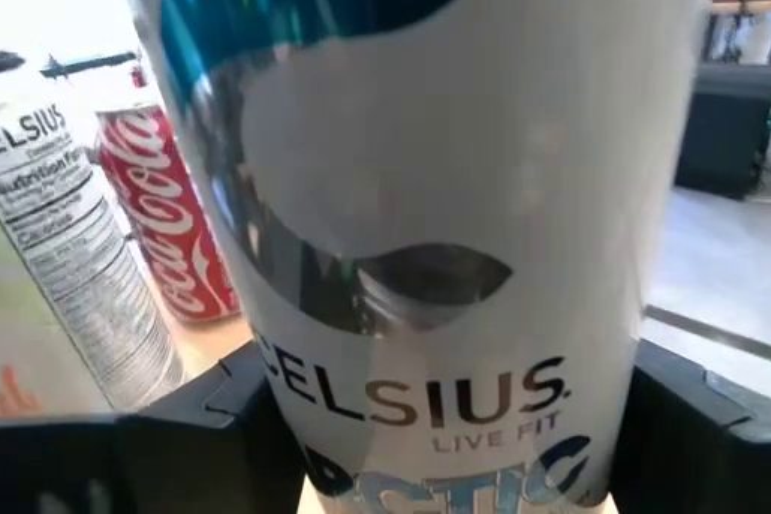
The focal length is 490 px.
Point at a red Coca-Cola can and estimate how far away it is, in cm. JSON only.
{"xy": [139, 159], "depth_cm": 22.1}
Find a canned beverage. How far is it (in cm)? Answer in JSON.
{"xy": [428, 119], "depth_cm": 4.2}
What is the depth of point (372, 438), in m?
0.062
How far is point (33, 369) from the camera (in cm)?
11.9
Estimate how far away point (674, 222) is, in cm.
229.4
